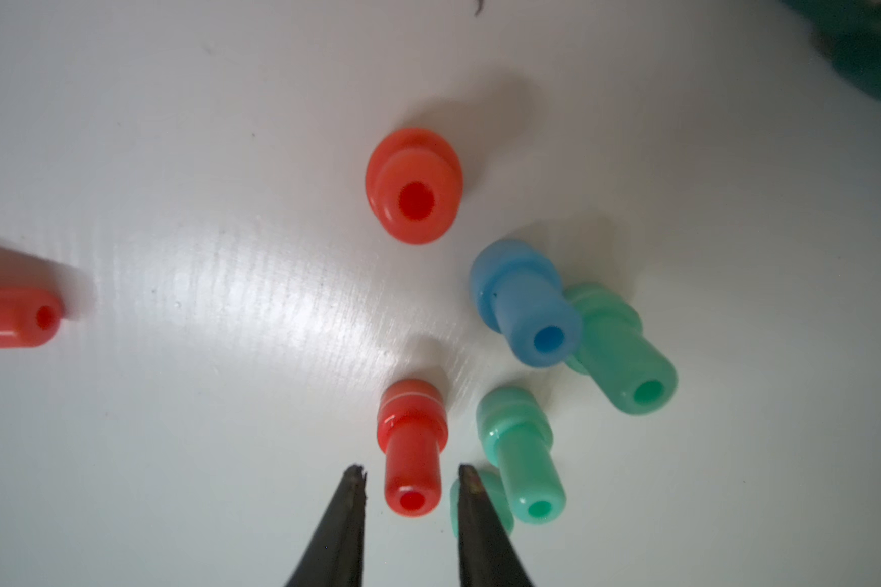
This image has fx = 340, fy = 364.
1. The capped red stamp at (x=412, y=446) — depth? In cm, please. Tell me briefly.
It's about 10.4 cm away.
